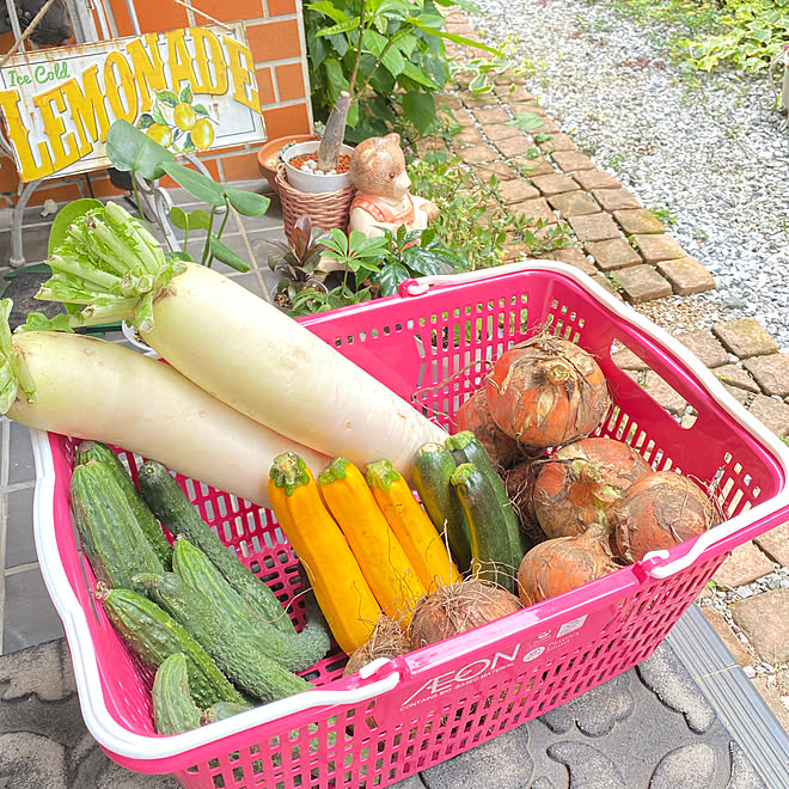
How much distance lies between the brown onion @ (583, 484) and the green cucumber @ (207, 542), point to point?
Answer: ~28.1 cm
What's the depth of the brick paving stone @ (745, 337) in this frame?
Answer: ~126.3 cm
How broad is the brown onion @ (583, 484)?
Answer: ~8.9 cm
